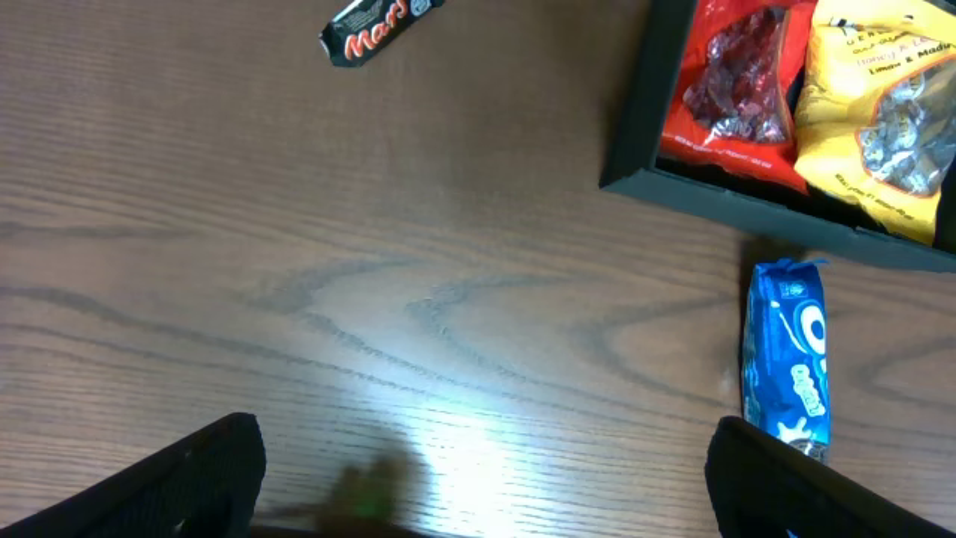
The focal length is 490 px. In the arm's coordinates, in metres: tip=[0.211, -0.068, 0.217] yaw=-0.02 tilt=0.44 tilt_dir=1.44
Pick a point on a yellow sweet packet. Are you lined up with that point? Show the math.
Yellow sweet packet: pixel (874, 118)
Going straight down, the gripper lands at: (462, 311)
Error right in the picture ≈ 0.230 m
Error up in the picture ≈ 0.116 m
Picture right, in the arm's axes = (cos(yaw), sin(yaw)) = (cos(-0.02), sin(-0.02)) = (1.000, -0.020)
Picture up, in the arm's axes = (-sin(yaw), cos(yaw)) = (0.020, 1.000)
Move = error right * picture right + error up * picture up = 0.230 * (1.000, -0.020) + 0.116 * (0.020, 1.000) = (0.232, 0.111) m
New position = tip + move = (0.211, -0.068) + (0.232, 0.111) = (0.443, 0.043) m
Distance to move = sqrt(0.232^2 + 0.111^2) = 0.257 m
Lined up (within 0.02 m)? 0.257 >= 0.02, so no
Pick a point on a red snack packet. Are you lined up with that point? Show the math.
Red snack packet: pixel (728, 127)
Going straight down, the gripper lands at: (462, 311)
Error right in the picture ≈ 0.154 m
Error up in the picture ≈ 0.113 m
Picture right, in the arm's axes = (cos(yaw), sin(yaw)) = (cos(-0.02), sin(-0.02)) = (1.000, -0.020)
Picture up, in the arm's axes = (-sin(yaw), cos(yaw)) = (0.020, 1.000)
Move = error right * picture right + error up * picture up = 0.154 * (1.000, -0.020) + 0.113 * (0.020, 1.000) = (0.156, 0.110) m
New position = tip + move = (0.211, -0.068) + (0.156, 0.110) = (0.367, 0.042) m
Distance to move = sqrt(0.156^2 + 0.110^2) = 0.191 m
Lined up (within 0.02 m)? 0.191 >= 0.02, so no
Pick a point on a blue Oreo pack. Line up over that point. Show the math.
Blue Oreo pack: pixel (784, 386)
Going straight down, the gripper lands at: (462, 311)
Error right in the picture ≈ 0.198 m
Error up in the picture ≈ -0.042 m
Picture right, in the arm's axes = (cos(yaw), sin(yaw)) = (cos(-0.02), sin(-0.02)) = (1.000, -0.020)
Picture up, in the arm's axes = (-sin(yaw), cos(yaw)) = (0.020, 1.000)
Move = error right * picture right + error up * picture up = 0.198 * (1.000, -0.020) + (-0.042) * (0.020, 1.000) = (0.197, -0.046) m
New position = tip + move = (0.211, -0.068) + (0.197, -0.046) = (0.408, -0.114) m
Distance to move = sqrt(0.197^2 + (-0.046)^2) = 0.202 m
Already lined up (within 0.02 m)? 0.202 >= 0.02, so no
